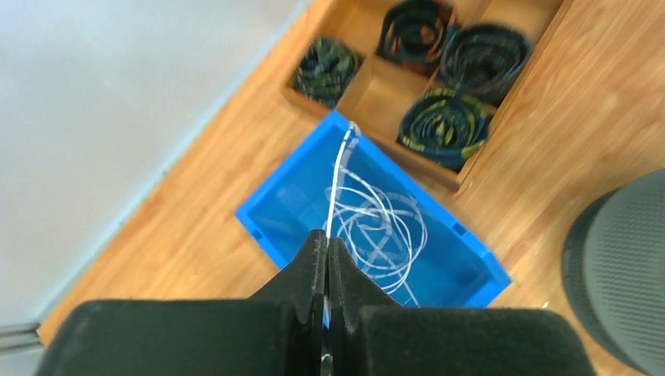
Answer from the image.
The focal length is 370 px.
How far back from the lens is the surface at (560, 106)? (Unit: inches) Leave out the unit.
16.8
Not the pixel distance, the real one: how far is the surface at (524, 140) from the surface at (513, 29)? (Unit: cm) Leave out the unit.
12.3
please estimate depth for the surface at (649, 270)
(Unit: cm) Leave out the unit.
31.3
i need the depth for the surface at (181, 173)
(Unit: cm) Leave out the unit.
54.8
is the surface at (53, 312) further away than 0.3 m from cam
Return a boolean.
True
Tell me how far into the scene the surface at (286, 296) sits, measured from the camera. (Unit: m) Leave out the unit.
0.082
